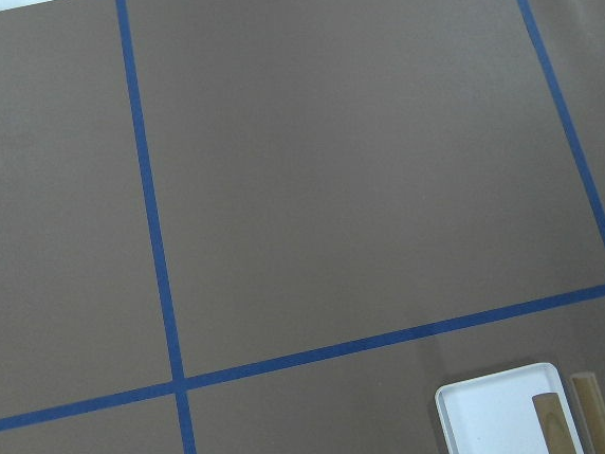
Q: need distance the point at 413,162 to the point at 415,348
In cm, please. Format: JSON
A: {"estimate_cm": 17.2}
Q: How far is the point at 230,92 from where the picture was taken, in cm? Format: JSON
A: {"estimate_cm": 48.4}
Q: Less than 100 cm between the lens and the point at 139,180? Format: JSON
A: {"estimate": true}
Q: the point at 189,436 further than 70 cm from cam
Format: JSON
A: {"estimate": false}
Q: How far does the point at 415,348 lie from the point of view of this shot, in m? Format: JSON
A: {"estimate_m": 0.430}
